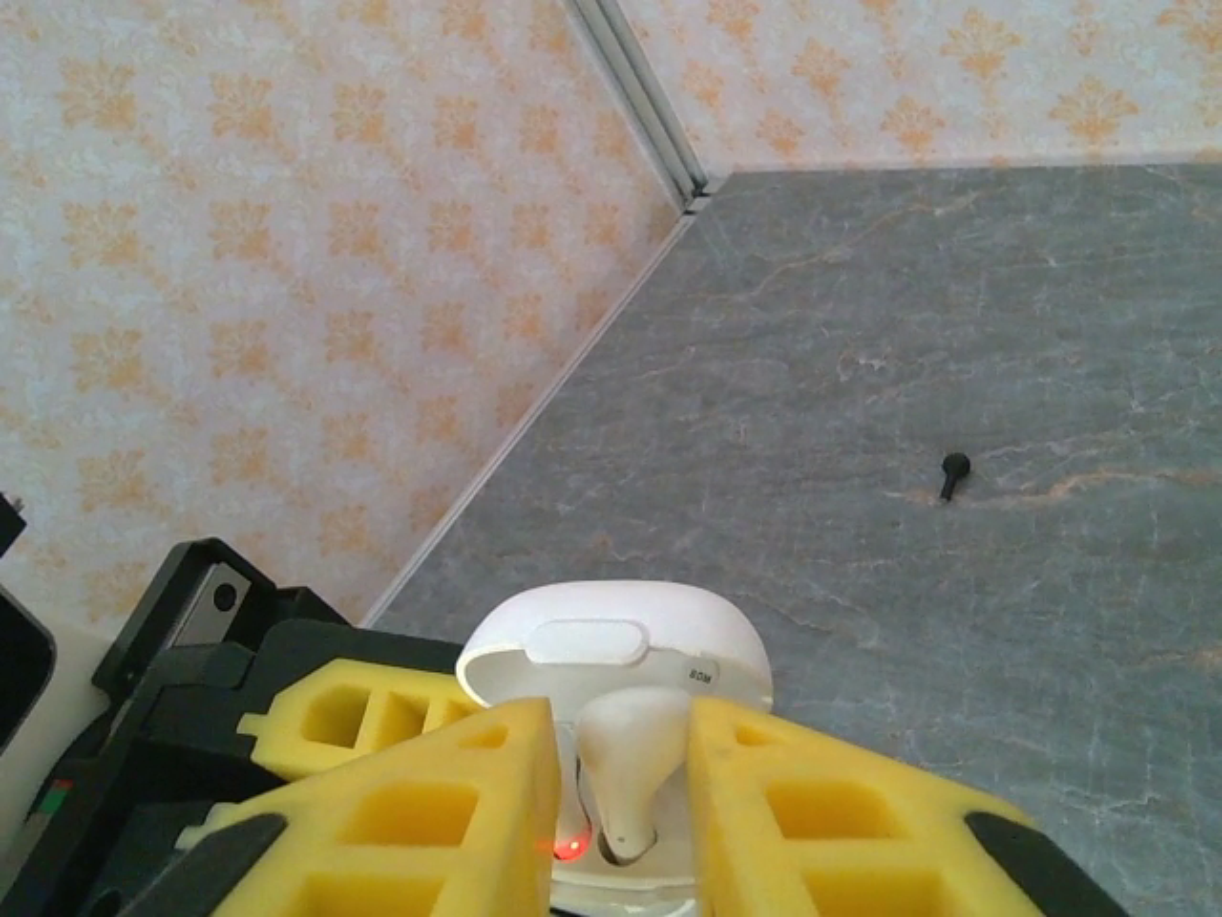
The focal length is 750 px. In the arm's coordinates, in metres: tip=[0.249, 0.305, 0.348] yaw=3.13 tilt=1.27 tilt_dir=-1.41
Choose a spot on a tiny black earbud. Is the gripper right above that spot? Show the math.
Tiny black earbud: pixel (949, 474)
Spot straight below the gripper: (643, 748)
Gap right in the picture ≈ 0.054 m
Gap up in the picture ≈ 0.269 m
Picture right, in the arm's axes = (cos(yaw), sin(yaw)) = (cos(3.13), sin(3.13)) = (-1.000, 0.012)
Picture up, in the arm's axes = (-sin(yaw), cos(yaw)) = (-0.012, -1.000)
Move = gap right × picture right + gap up × picture up = 0.054 × (-1.000, 0.012) + 0.269 × (-0.012, -1.000) = (-0.057, -0.268) m
New position = tip + move = (0.249, 0.305) + (-0.057, -0.268) = (0.192, 0.037) m
Distance to move = √((-0.057)² + (-0.268)²) = 0.274 m
Lined up (within 0.02 m)? 0.274 ≥ 0.02, so no
